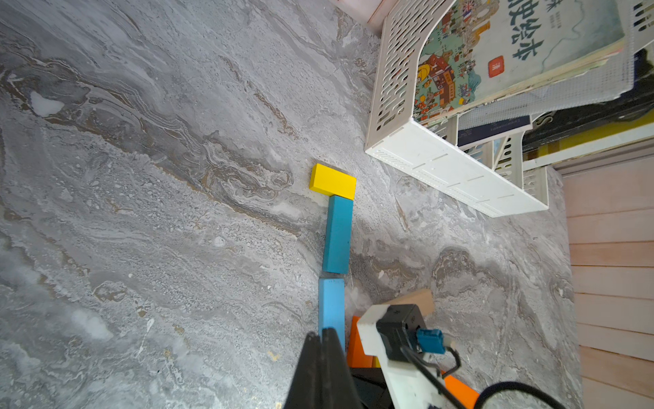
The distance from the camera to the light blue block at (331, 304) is 27 centimeters.
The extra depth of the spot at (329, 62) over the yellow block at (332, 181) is 5 centimeters.
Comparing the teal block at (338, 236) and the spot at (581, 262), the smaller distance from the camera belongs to the teal block at (338, 236).
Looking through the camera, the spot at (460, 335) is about 37 centimeters away.
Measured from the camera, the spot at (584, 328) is 55 centimeters away.
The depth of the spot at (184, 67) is 25 centimeters.
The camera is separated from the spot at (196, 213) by 23 centimeters.
